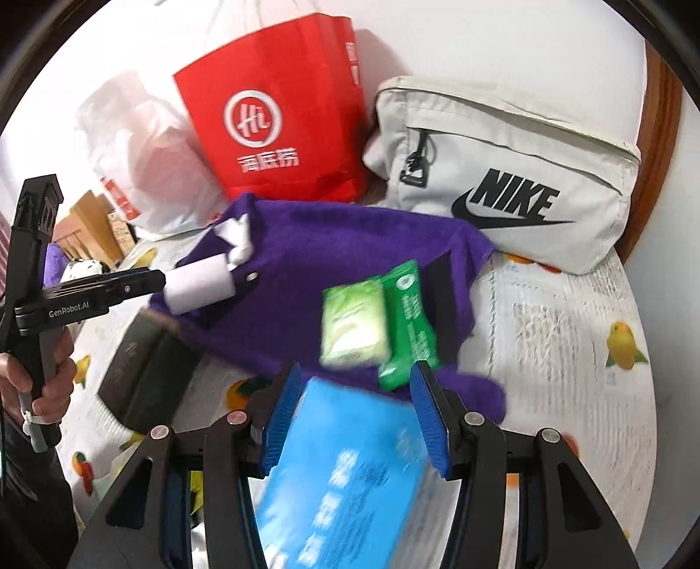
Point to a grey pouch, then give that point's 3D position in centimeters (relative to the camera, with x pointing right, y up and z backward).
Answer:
(508, 175), at (15.2, 12.2, -21.9)

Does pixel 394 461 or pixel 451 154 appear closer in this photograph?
pixel 394 461

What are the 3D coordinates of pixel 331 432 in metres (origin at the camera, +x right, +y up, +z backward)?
(-0.015, -0.080, -0.146)

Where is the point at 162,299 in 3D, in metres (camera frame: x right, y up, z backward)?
(-0.236, -0.003, -0.268)

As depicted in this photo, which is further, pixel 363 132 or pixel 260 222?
pixel 260 222

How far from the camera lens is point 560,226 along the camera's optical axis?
8.71 inches

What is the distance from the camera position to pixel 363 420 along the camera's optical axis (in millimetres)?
147

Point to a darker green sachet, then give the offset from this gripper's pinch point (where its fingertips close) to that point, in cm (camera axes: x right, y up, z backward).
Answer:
(411, 320), offset (4.6, 1.7, -9.5)

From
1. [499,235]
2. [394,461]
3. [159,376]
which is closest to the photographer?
[394,461]

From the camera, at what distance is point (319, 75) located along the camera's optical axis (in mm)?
218

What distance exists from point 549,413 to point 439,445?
0.601 feet

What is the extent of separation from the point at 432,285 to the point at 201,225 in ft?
1.275

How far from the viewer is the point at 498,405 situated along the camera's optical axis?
0.579 feet

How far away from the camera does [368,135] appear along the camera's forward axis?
1.131 ft

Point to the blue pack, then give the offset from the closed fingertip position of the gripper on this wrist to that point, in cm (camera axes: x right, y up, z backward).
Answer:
(346, 473), offset (-0.7, -6.3, 0.0)

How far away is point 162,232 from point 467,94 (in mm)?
503

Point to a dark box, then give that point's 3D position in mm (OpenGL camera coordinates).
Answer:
(145,372), at (-195, -70, -186)

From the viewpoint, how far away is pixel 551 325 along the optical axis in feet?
0.728

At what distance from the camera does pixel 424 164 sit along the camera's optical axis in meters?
0.258

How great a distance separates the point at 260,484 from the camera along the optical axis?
0.175 metres

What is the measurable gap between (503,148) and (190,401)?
411 millimetres

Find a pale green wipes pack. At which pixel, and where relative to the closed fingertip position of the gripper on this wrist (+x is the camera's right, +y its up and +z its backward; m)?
(355, 324), offset (-0.002, 0.015, -0.086)
